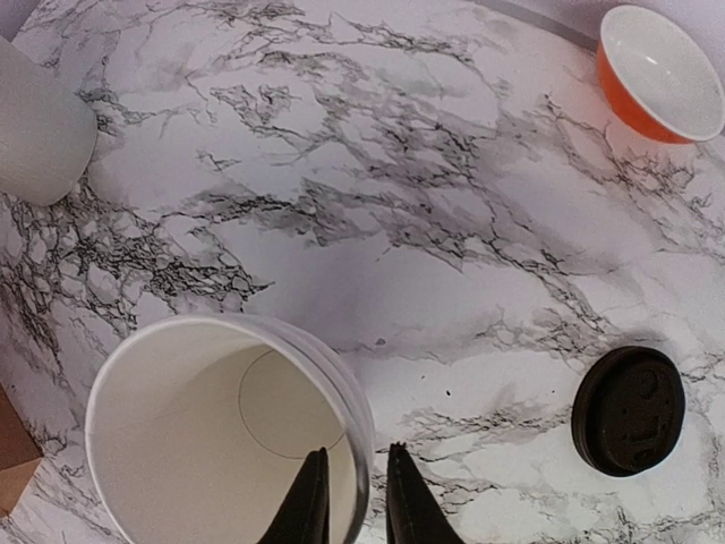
- Would a gripper entering from the right border of the photo reach the black lid at x=628, y=416 sooner than one entering from the left border?
= yes
- Left or right: which direction should I push the black lid at x=628, y=416 to close its gap with the photo's centre line?
= left
